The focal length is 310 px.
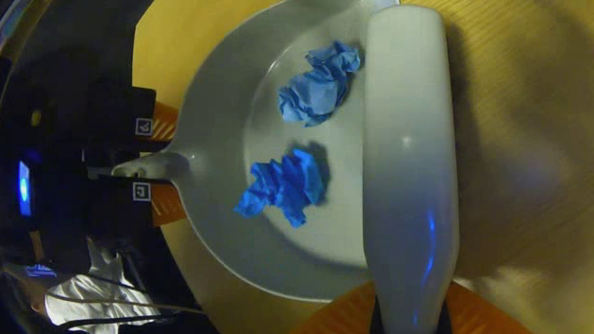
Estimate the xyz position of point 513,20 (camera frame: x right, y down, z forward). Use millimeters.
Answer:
(105, -90, 109)

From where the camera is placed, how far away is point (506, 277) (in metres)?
0.118

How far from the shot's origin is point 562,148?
9.9 centimetres

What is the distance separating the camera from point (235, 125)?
0.232m

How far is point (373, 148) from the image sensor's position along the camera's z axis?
0.111m

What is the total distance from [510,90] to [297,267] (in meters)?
0.174

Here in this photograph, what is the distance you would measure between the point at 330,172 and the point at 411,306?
0.102m

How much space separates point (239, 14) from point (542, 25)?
245mm

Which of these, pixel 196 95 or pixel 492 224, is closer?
pixel 492 224

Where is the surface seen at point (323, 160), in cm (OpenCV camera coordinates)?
(1.6, -0.4, 18.1)

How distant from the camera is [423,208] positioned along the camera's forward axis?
98mm

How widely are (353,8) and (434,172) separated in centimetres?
13.2

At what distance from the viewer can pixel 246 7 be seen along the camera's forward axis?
0.788 feet

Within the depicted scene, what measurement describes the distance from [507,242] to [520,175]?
4.0cm

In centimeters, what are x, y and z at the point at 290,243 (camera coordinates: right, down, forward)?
(-0.7, 5.9, 20.3)

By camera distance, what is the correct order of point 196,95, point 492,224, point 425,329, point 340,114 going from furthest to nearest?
1. point 196,95
2. point 340,114
3. point 492,224
4. point 425,329

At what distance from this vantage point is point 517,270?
0.377 feet

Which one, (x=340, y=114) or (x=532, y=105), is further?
(x=340, y=114)

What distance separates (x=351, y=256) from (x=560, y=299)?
0.412 feet

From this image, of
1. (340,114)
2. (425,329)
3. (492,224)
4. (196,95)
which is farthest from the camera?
(196,95)

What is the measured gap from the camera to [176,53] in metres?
0.323

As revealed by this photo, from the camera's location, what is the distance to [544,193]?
10.6 centimetres

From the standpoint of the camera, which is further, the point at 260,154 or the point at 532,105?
the point at 260,154
